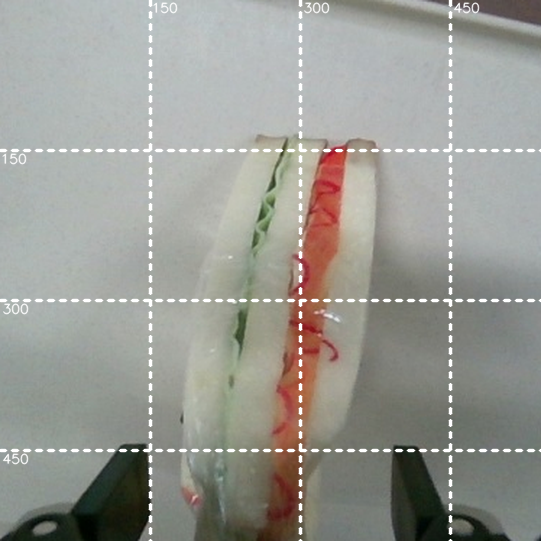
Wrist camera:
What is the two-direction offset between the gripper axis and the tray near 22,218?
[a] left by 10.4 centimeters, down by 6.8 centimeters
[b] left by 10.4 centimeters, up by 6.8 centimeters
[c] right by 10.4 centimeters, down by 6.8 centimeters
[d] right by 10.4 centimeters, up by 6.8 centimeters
b
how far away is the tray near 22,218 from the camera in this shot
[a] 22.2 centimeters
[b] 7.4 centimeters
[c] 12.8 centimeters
a
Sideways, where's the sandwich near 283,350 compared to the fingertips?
right by 0.4 centimeters
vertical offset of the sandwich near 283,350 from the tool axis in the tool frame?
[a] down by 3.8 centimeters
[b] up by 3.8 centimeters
b
